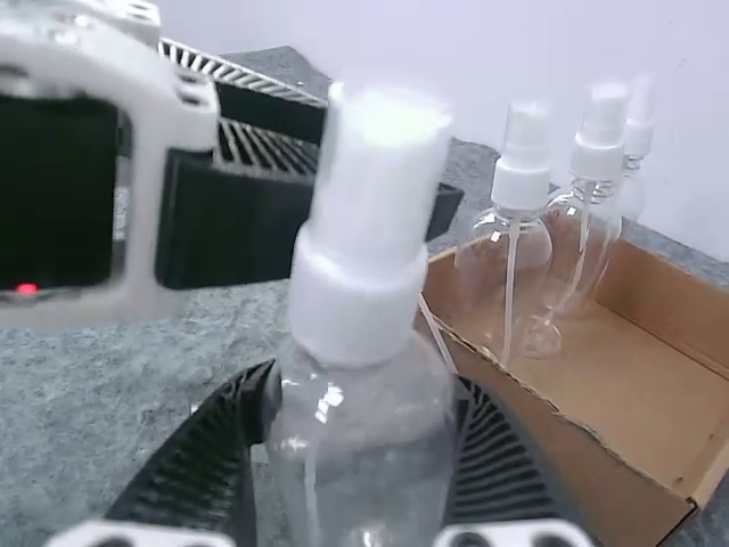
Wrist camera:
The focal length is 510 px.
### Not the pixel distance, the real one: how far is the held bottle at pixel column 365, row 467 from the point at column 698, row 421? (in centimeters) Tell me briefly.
~25.1 cm

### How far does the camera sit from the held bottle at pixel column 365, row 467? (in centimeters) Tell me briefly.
It's 10.5 cm away.

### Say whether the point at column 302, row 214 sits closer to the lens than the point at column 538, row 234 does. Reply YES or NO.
YES

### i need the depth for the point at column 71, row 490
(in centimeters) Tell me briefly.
I'd say 20.7 cm.

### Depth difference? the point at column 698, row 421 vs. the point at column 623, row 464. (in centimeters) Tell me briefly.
Looks like 8.6 cm.

